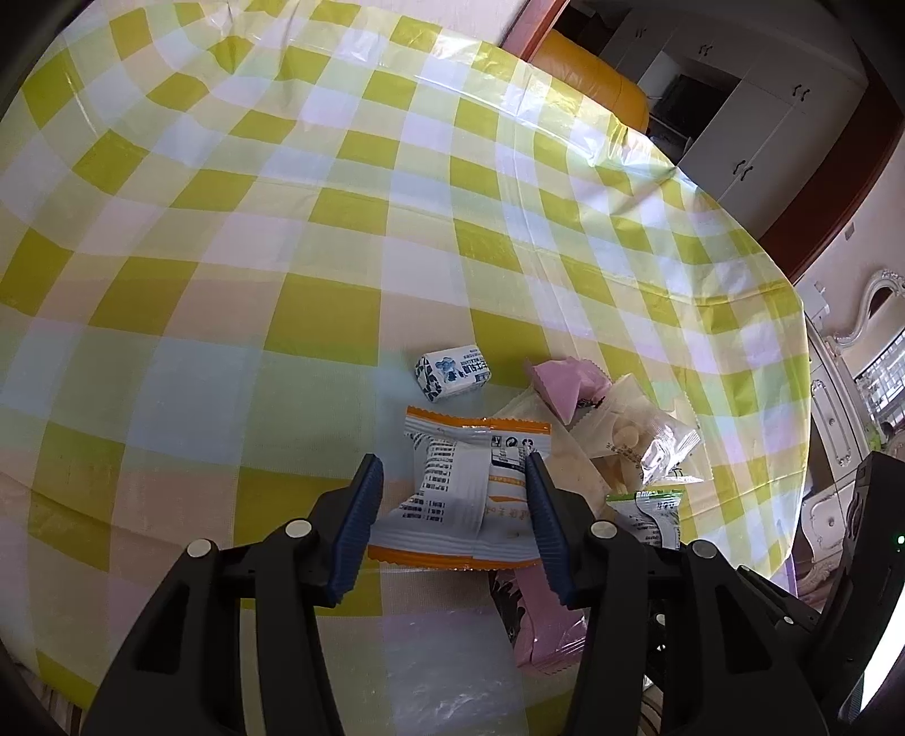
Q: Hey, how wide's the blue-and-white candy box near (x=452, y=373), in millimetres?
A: 23mm
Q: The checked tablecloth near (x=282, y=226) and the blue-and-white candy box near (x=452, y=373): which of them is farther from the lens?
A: The checked tablecloth
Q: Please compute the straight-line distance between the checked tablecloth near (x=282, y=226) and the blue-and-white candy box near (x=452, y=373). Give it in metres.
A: 0.151m
